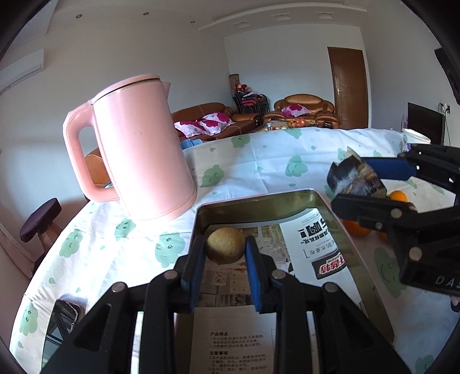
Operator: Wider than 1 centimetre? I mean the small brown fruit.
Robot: yes
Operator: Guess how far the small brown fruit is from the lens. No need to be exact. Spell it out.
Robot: eleven centimetres
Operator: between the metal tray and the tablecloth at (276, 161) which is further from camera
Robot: the tablecloth
